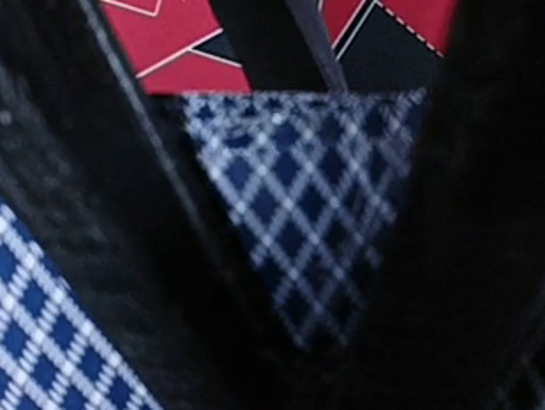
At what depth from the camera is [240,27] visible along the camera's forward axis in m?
0.084

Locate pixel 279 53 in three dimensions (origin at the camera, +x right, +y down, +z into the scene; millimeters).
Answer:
(1, -21, 83)

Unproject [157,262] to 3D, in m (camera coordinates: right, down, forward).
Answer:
(-0.008, 0.004, 0.043)

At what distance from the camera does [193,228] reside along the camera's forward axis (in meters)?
0.045

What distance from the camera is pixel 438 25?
31.4 centimetres

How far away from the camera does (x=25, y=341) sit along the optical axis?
5.4 cm

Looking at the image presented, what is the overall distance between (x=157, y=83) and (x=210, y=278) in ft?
0.711

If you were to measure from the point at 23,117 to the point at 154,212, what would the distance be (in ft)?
0.040

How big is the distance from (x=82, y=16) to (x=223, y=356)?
2.7 cm

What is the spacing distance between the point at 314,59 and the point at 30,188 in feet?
0.174

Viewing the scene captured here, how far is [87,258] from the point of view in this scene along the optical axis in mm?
44

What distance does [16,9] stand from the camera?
0.034 meters

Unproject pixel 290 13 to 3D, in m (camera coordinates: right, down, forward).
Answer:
(0.002, -0.027, 0.081)

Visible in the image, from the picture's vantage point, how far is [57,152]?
0.121 ft

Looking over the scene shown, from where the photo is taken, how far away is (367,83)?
0.956ft

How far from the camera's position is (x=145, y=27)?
248 mm
